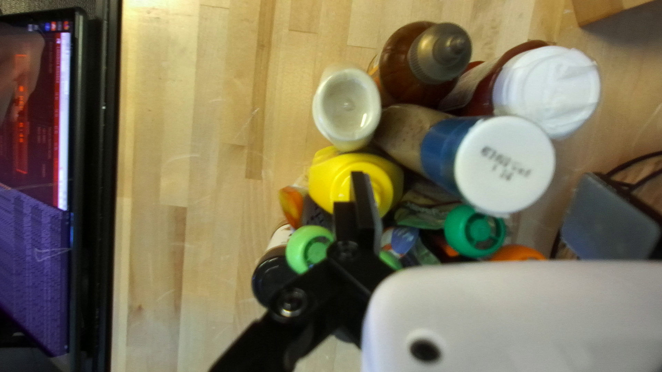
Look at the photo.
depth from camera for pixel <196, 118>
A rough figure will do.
35 centimetres from the camera.
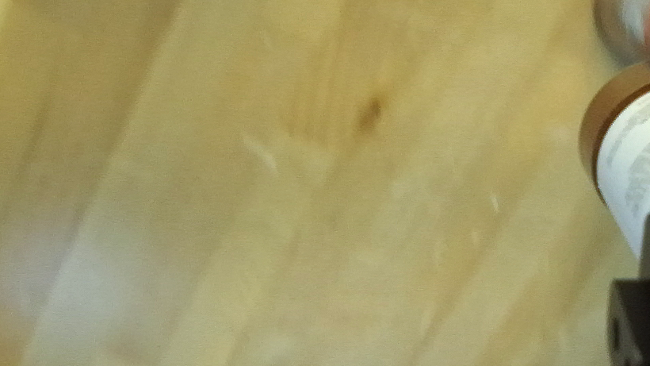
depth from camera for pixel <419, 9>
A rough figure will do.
36 centimetres from the camera.
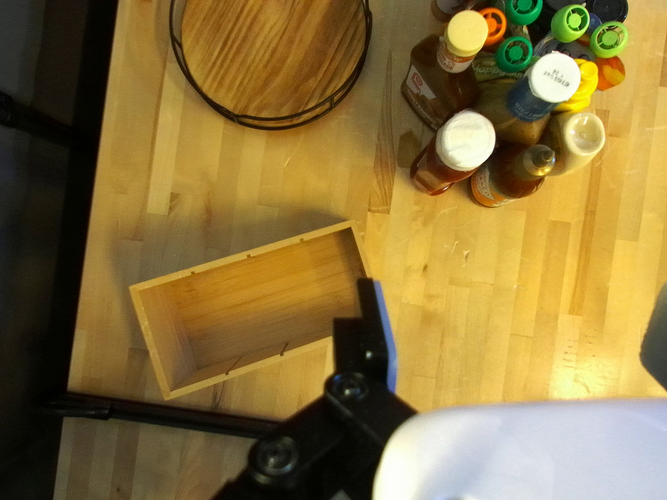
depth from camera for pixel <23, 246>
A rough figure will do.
72 centimetres from the camera.
